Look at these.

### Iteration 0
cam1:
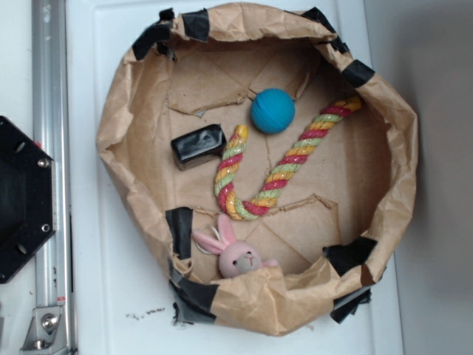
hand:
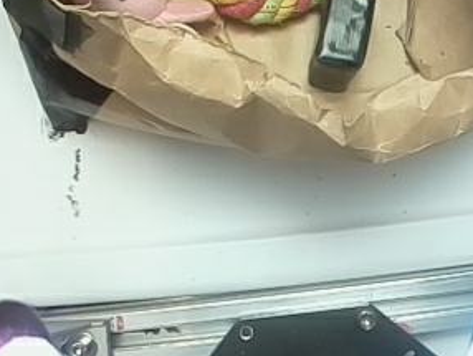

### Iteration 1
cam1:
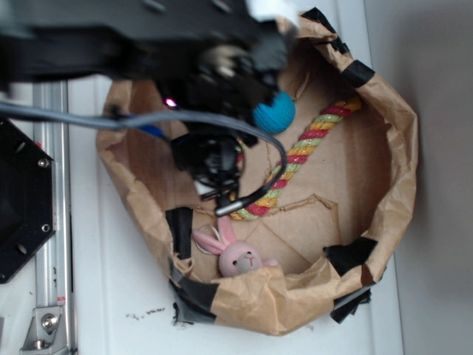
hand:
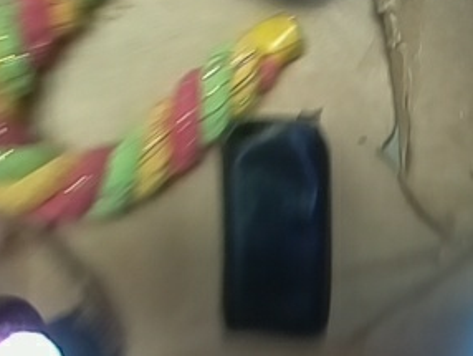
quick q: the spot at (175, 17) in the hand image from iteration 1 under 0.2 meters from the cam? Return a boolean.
True
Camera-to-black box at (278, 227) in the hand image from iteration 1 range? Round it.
Approximately 0.12 meters
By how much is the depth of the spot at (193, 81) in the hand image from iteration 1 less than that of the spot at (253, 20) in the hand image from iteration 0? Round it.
0.15 meters
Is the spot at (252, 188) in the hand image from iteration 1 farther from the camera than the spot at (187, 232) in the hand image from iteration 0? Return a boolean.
False
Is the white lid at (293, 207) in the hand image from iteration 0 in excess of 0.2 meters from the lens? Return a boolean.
True
